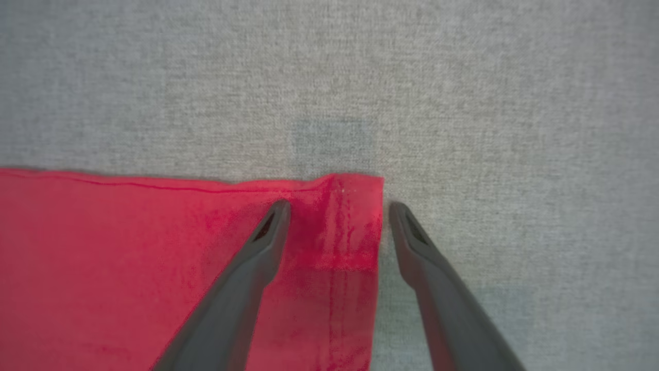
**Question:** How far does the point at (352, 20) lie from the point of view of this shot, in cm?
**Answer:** Roughly 9.7 centimeters from the viewpoint.

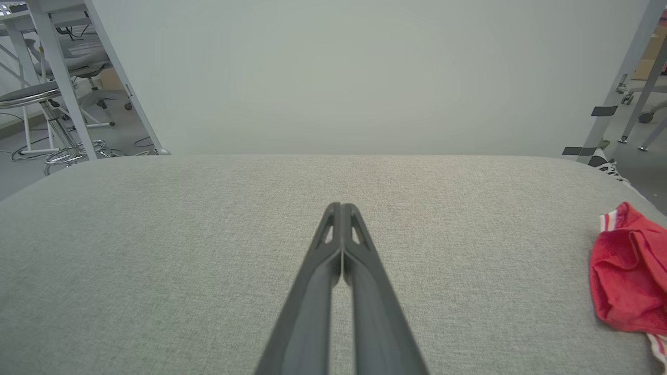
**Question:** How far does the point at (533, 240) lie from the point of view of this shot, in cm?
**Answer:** Roughly 26.0 centimeters from the viewpoint.

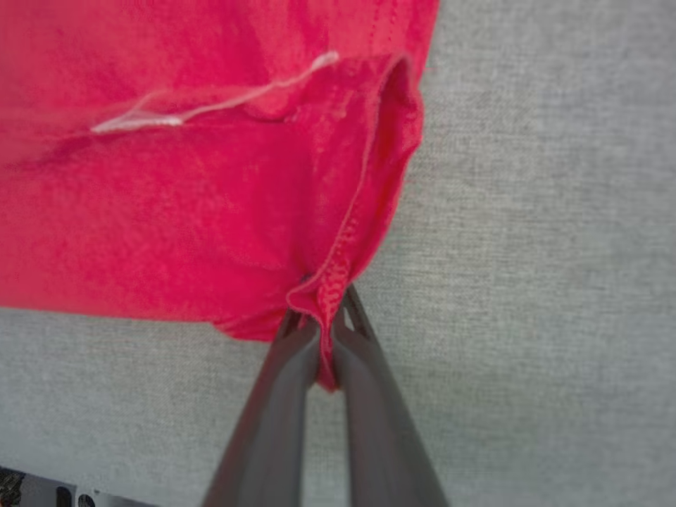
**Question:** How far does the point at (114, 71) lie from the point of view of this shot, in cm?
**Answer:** Roughly 9.9 centimeters from the viewpoint.

